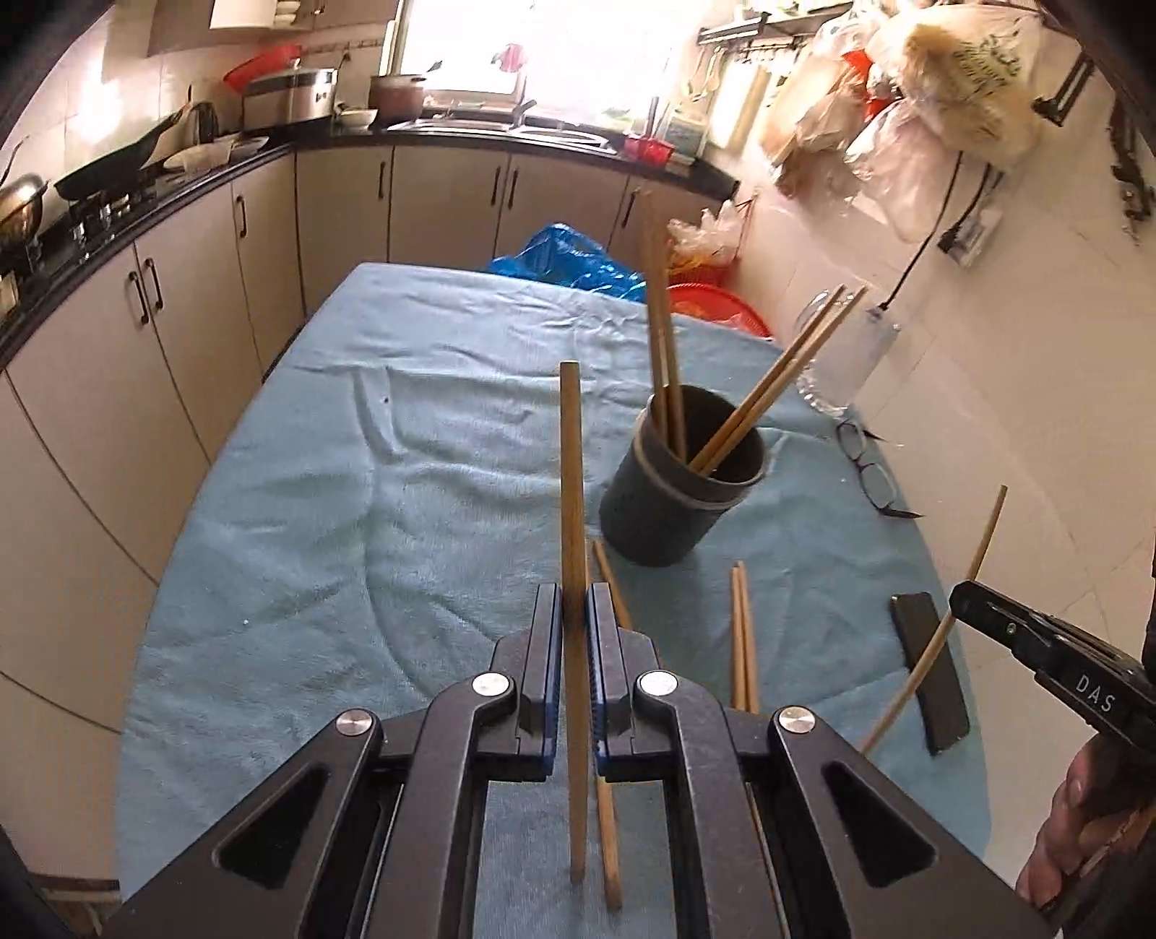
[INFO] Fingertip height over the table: 131 mm
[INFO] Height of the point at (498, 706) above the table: 165 mm
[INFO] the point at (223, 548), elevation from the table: 0 mm
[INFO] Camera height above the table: 250 mm
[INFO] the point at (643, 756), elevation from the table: 175 mm
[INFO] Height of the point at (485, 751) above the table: 168 mm
